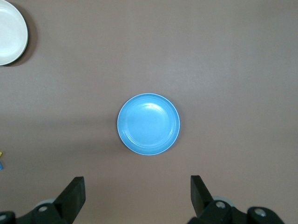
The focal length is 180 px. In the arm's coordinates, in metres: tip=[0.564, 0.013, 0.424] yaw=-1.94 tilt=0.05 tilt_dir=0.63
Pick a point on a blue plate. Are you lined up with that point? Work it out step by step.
Blue plate: pixel (148, 123)
Going straight down, the gripper lands at: (150, 119)
Offset right in the picture ~ -0.008 m
Offset up in the picture ~ -0.013 m
Picture right, in the arm's axes = (cos(yaw), sin(yaw)) = (cos(-1.94), sin(-1.94)) = (-0.361, -0.933)
Picture up, in the arm's axes = (-sin(yaw), cos(yaw)) = (0.933, -0.361)
Move = offset right * picture right + offset up * picture up = -0.008 * (-0.361, -0.933) + (-0.013) * (0.933, -0.361) = (-0.009, 0.012) m
Goal = tip + move = (0.564, 0.013) + (-0.009, 0.012) = (0.555, 0.025) m
Distance to move = sqrt((-0.009)**2 + 0.012**2) = 0.015 m
Lined up (within 0.02 m)? 0.015 < 0.02, so yes
